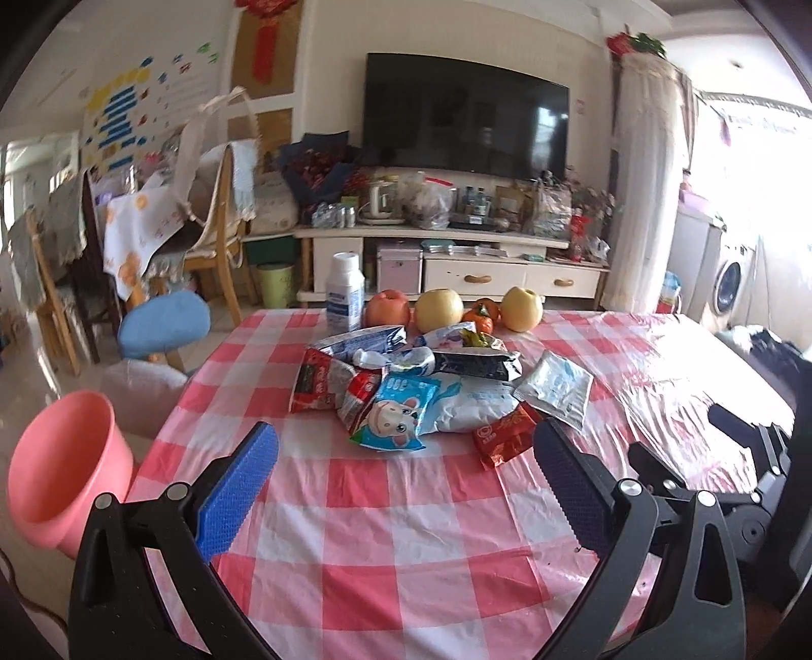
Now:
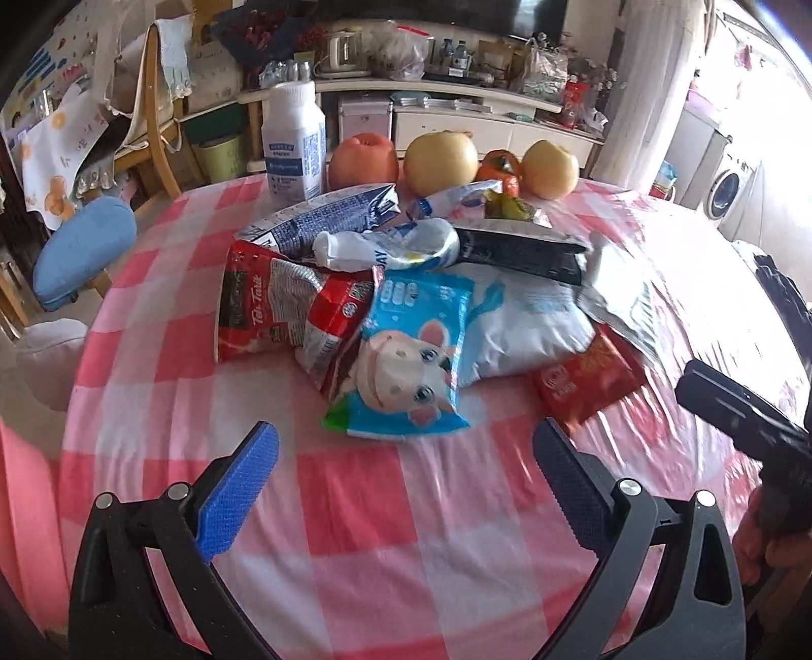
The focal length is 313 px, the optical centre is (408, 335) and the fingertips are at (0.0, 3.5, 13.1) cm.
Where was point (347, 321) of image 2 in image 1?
[367, 393]
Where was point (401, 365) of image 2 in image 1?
[391, 414]
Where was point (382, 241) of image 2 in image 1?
[391, 358]
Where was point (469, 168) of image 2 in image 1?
[454, 315]
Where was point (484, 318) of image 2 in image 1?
[444, 400]
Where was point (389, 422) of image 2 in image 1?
[382, 441]
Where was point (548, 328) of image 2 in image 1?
[485, 406]
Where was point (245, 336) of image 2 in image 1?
[310, 398]
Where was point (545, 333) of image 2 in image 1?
[483, 409]
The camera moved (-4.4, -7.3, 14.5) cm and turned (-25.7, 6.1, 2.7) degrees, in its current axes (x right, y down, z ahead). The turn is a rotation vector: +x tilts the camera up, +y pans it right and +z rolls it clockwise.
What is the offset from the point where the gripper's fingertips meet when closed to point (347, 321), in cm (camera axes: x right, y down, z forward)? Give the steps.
Same point in image 1: (367, 393)
Lens distortion: small
Corrected for the turn = (367, 393) rotated by (25.7, -6.1, -2.7) degrees = (330, 252)
Shift in y = 252 − 321 = -69 px
Pixels from centre = 252 − 335 = -83 px
Depth = (focal length × move down − pixels from centre × move ahead) / shift = (313 × (-7.3) − (-83) × 14.5) / (-69) = (-2284.9 − (-1203.5)) / (-69) = -1081.4 / (-69) = 15.7 cm
Right of the camera = (x − centre x) × depth / focal length = (347 − 408) × 15.7 / 313 = -3.1 cm
Down from the camera = (y − centre y) × depth / focal length = (321 − 335) × 15.7 / 313 = -0.7 cm
Offset = (right, down, depth) − fingertips = (-3.1, -0.7, 15.7) − (0.0, 3.5, 13.1) = (-3.1, -4.2, 2.6) cm
Between the fingers? no
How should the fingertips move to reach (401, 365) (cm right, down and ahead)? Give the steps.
Same point in image 1: (391, 414)
Lens distortion: small
Corrected for the turn = (391, 414) rotated by (25.7, -6.1, -2.7) degrees = (357, 273)
Shift in y = 273 − 365 = -92 px
Pixels from centre = 273 − 335 = -62 px
Depth = (focal length × move down − pixels from centre × move ahead) / shift = (313 × (-7.3) − (-62) × 14.5) / (-92) = (-2284.9 − (-899)) / (-92) = -1385.9 / (-92) = 15.1 cm
Right of the camera = (x − centre x) × depth / focal length = (401 − 408) × 15.1 / 313 = -0.3 cm
Down from the camera = (y − centre y) × depth / focal length = (365 − 335) × 15.1 / 313 = 1.4 cm
Offset = (right, down, depth) − fingertips = (-0.3, 1.4, 15.1) − (0.0, 3.5, 13.1) = (-0.3, -2.1, 2.0) cm
Between the fingers? no
